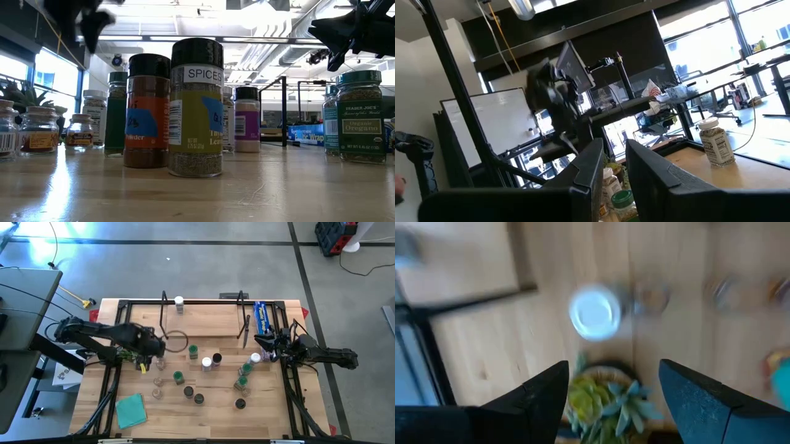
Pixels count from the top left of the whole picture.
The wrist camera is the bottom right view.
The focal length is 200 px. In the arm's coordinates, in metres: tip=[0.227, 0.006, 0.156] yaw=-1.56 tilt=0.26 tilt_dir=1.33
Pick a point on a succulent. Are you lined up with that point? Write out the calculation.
Succulent: at (607, 401)
Going straight down, the gripper lands at: (634, 314)
Offset right in the image ~ -0.019 m
Offset up in the image ~ -0.085 m
Image right, in the arm's axes = (cos(yaw), sin(yaw)) = (cos(-1.56), sin(-1.56)) = (0.011, -1.000)
Image up, in the arm's axes = (-sin(yaw), cos(yaw)) = (1.000, 0.011)
Move = offset right * image right + offset up * image up = -0.019 * (0.011, -1.000) + (-0.085) * (1.000, 0.011) = (-0.085, 0.018) m
Goal = tip + move = (0.227, 0.006) + (-0.085, 0.018) = (0.142, 0.024) m
Distance to move = sqrt((-0.085)**2 + 0.018**2) = 0.087 m
Lined up (within 0.02 m)? 0.087 >= 0.02, so no
